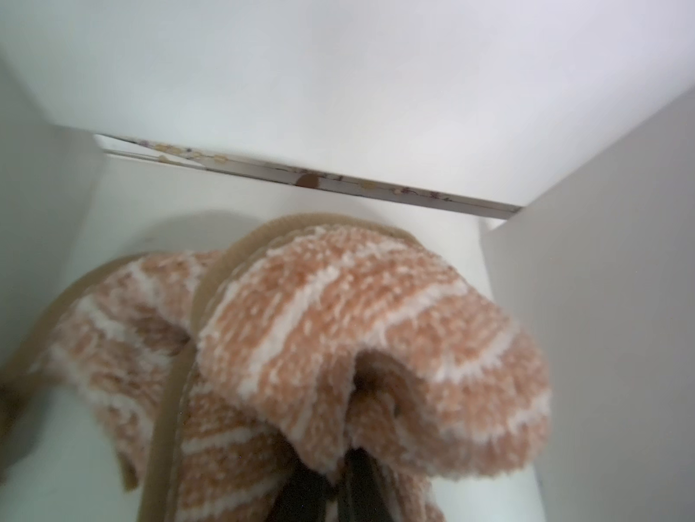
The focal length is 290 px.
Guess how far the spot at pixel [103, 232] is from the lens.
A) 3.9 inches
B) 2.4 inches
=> A
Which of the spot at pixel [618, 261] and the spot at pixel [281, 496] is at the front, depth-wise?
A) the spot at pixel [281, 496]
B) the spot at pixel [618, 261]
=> A
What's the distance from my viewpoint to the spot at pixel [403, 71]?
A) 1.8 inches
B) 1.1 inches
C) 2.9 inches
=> C
